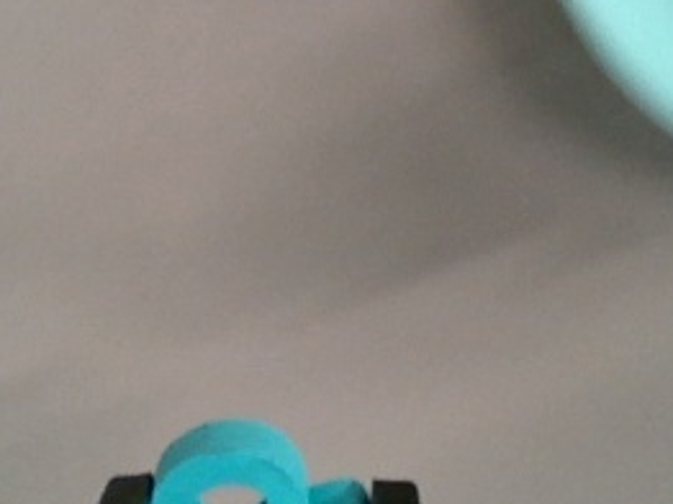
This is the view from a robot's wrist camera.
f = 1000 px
1. Measure how far the point at [39, 299] and the point at [170, 399] are from each other. Answer in cm. Digits only.
4
2. Is it more than 40 centimeters from the camera to the point at [571, 399]?
No.
3. I want to know how far the point at [211, 286] is from the point at [127, 284]. Answer in cm. Digits only.
2
4. Report the point-to-point distance between the point at [571, 399] and the point at [640, 376]. Answer in cm. Digits only.
2
